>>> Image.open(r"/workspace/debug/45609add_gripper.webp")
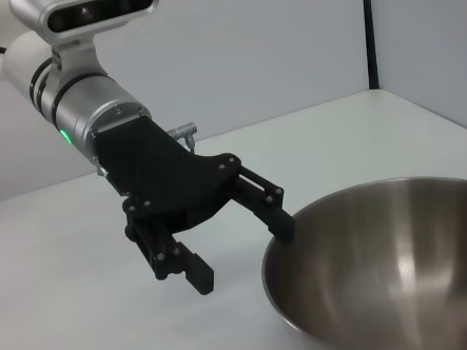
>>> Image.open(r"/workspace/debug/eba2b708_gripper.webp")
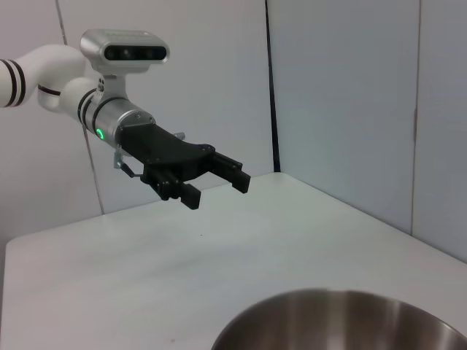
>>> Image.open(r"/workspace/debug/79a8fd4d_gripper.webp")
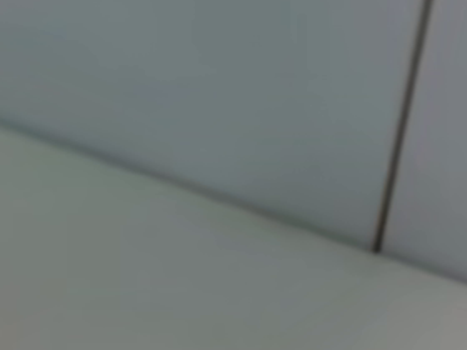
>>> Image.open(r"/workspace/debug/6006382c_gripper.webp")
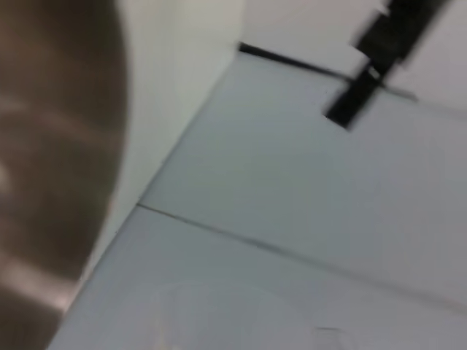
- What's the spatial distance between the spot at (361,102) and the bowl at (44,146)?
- 173 millimetres
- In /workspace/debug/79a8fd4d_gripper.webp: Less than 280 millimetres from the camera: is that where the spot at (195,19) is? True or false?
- false
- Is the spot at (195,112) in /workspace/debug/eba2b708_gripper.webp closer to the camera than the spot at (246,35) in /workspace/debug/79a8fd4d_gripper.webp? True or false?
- false
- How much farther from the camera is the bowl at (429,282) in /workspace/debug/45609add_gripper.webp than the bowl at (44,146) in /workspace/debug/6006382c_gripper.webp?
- 290 millimetres
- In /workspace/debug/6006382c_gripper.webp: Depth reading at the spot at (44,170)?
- 251 millimetres
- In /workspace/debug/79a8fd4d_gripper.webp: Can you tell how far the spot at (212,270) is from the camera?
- 408 millimetres
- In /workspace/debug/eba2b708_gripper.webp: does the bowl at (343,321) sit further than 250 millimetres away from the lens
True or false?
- true
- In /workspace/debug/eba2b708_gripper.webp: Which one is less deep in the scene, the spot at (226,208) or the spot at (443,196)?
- the spot at (443,196)
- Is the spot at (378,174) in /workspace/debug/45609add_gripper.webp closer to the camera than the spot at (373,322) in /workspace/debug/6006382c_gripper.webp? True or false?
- false
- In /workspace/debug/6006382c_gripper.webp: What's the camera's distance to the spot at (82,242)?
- 257 millimetres
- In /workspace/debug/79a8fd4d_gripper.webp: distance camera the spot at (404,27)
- 404 millimetres
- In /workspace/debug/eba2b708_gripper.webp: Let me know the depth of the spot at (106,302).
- 616 millimetres
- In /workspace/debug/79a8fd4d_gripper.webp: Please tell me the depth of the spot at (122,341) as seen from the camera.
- 352 millimetres
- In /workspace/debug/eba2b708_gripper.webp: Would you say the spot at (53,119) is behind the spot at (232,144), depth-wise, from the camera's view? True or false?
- false
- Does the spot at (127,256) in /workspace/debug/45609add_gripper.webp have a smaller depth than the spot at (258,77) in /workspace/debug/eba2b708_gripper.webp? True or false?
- true
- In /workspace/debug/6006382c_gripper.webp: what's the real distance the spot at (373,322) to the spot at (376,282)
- 53 millimetres
